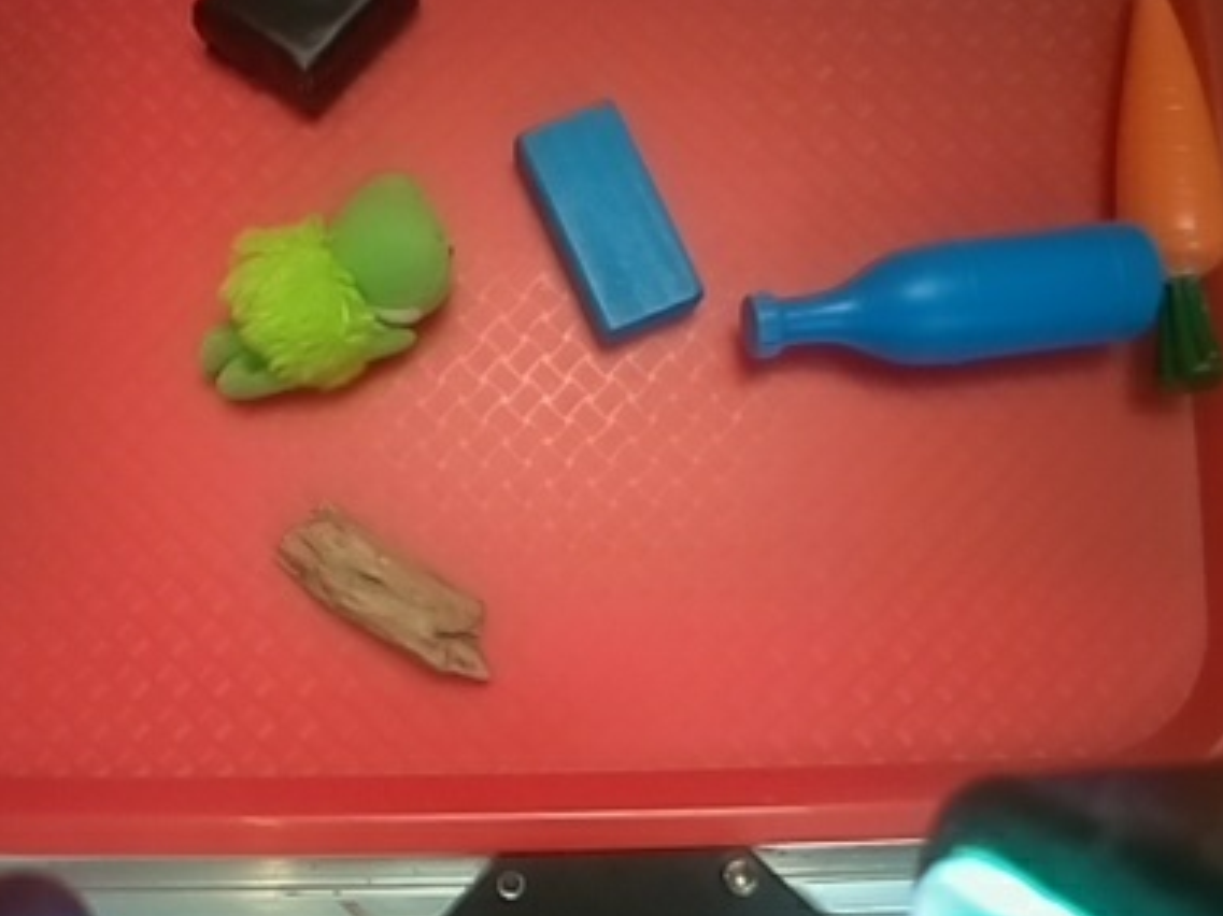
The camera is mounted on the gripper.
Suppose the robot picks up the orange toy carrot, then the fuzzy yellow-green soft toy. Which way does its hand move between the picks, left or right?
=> left
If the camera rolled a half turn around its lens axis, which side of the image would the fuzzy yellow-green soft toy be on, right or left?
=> right
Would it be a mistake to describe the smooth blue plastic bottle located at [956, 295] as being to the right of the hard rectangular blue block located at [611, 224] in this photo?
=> no
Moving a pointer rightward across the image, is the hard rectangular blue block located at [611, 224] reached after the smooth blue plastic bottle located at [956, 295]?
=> no
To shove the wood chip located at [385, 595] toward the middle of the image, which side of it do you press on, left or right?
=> left
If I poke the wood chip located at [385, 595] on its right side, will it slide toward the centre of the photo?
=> no
